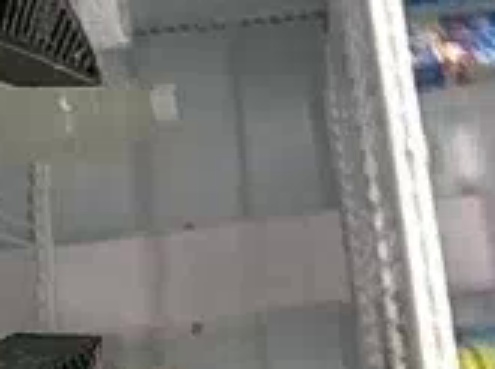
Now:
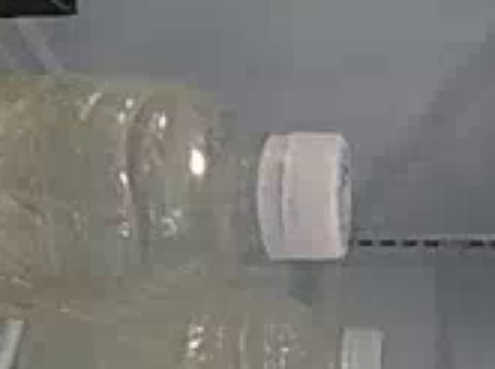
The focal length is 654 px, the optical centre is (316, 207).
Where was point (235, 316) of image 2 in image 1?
[87, 87]
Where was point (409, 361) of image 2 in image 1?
[213, 106]
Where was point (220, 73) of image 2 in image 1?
out of view
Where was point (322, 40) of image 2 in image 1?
out of view
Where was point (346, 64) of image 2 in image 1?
out of view
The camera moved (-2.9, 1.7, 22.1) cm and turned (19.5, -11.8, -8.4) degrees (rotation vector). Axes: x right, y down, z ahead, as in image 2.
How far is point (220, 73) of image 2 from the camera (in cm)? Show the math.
Same point in image 1: out of view, so can't triangulate
Estimated depth ≈ 31.1 cm
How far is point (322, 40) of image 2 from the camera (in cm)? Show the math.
Same point in image 1: out of view, so can't triangulate
Estimated depth ≈ 28.6 cm
